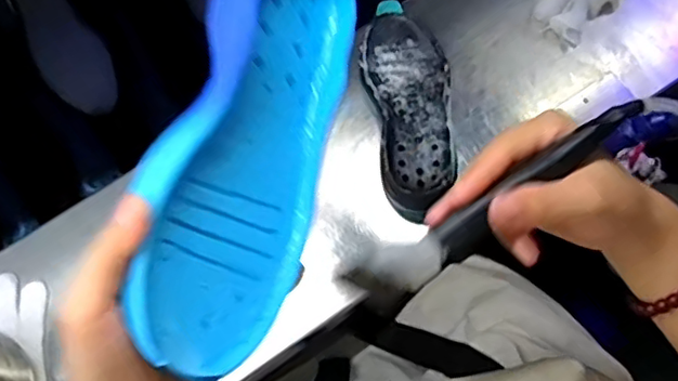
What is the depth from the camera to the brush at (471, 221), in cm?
31.1
